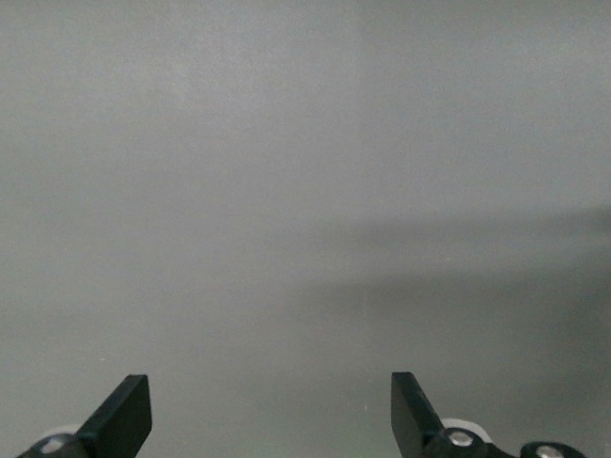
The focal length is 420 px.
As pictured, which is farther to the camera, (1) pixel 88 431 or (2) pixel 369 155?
(2) pixel 369 155

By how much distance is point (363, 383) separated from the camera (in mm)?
588

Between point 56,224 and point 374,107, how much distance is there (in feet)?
1.43

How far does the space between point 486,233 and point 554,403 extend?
284 millimetres

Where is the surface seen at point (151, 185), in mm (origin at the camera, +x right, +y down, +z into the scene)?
(-197, -56, 525)

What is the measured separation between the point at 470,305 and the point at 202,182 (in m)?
0.39

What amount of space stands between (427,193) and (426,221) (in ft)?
0.12

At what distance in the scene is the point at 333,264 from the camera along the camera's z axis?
54.7 cm

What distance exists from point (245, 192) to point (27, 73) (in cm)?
29.7

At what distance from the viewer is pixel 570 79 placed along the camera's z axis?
495 millimetres

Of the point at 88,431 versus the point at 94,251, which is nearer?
the point at 88,431

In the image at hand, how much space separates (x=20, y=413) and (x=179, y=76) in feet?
1.80

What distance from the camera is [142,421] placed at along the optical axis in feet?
0.47

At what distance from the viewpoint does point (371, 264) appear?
1.794ft

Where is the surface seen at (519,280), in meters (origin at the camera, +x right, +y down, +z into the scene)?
(0.285, 0.068, 0.551)

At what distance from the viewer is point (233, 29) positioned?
484mm

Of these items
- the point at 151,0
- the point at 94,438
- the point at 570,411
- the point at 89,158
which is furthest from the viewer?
the point at 570,411

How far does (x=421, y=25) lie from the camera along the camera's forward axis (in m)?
0.48

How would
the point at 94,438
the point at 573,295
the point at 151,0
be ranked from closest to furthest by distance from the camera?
the point at 94,438 → the point at 151,0 → the point at 573,295

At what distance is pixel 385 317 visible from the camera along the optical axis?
0.56 metres

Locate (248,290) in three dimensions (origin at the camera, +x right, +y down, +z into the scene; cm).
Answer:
(-7.7, 8.4, 55.6)

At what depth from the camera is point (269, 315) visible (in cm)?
56.4

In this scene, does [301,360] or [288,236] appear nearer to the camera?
[288,236]
